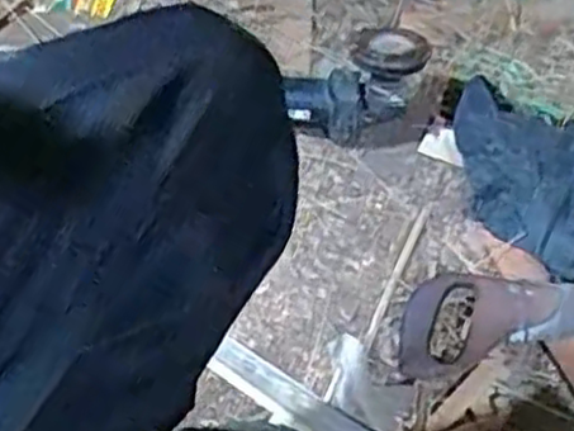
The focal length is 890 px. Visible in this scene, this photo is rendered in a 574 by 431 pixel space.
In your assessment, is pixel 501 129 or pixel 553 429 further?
pixel 501 129

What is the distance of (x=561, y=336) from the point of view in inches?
33.50

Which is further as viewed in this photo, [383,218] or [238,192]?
[383,218]

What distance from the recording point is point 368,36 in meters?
0.987

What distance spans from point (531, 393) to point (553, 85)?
1.308 feet

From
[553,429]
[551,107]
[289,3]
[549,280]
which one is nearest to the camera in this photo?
[553,429]

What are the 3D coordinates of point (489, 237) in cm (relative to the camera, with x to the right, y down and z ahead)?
(21.1, 2.3, 92.5)

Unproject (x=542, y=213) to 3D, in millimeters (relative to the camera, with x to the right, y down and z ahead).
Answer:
(265, -2, 916)

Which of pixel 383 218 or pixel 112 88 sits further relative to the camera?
pixel 383 218

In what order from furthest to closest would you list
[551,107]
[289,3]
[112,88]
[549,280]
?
[289,3] > [551,107] > [549,280] > [112,88]

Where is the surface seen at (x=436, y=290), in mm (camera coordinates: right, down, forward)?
(150, 76, 893)

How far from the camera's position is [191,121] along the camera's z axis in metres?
0.432

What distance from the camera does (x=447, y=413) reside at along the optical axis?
0.827m

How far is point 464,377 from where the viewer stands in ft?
2.776

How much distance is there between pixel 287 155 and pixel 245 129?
0.116 feet

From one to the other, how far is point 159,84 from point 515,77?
2.357ft

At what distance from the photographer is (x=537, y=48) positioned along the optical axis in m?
1.084

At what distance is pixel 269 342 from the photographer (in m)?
0.898

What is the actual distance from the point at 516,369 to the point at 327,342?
18.3 cm

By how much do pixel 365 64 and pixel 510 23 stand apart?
26.3 cm

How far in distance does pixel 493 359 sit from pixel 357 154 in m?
0.296

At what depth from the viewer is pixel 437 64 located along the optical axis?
3.642 feet

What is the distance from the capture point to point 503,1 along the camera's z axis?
1.164 metres
